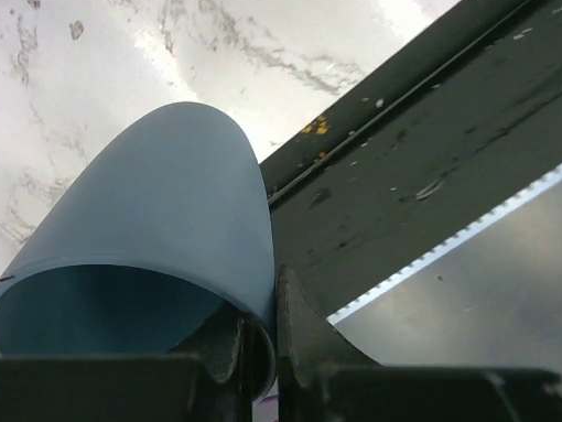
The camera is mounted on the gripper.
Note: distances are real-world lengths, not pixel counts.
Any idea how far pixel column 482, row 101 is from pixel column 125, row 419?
Just about 32.1 cm.
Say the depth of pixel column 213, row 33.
Close to 26.6 cm.
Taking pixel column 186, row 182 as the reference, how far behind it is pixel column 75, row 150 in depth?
By about 17.5 cm.
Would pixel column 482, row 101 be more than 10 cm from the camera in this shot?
Yes
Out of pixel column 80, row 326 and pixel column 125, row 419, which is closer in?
It looks like pixel column 125, row 419 is nearer.
